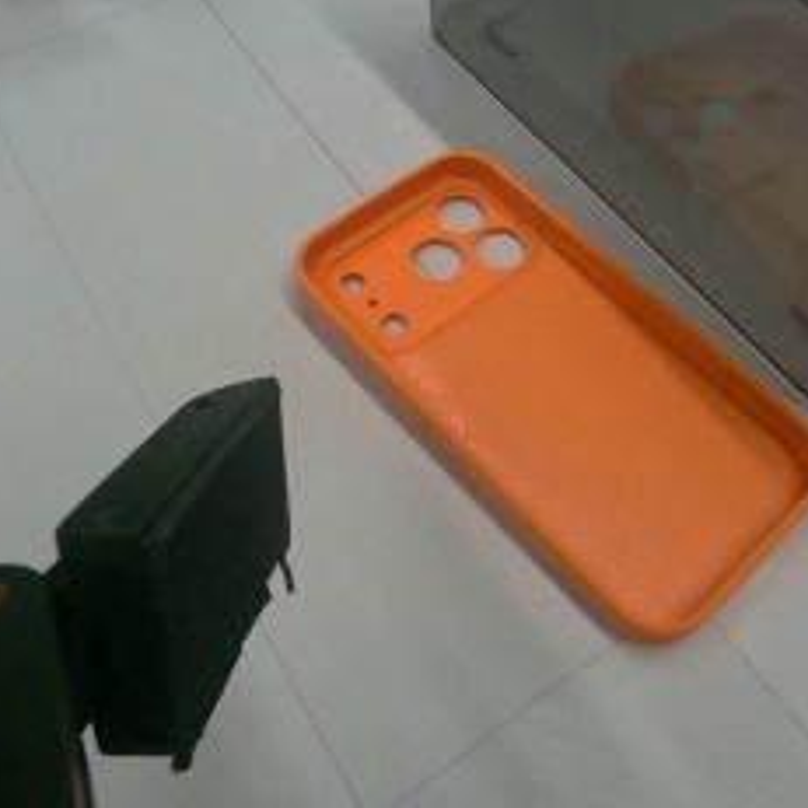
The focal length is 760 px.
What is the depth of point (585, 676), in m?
0.182
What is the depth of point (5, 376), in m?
0.222
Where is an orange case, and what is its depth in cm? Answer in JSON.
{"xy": [652, 466], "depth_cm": 20.7}
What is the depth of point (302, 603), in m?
0.191
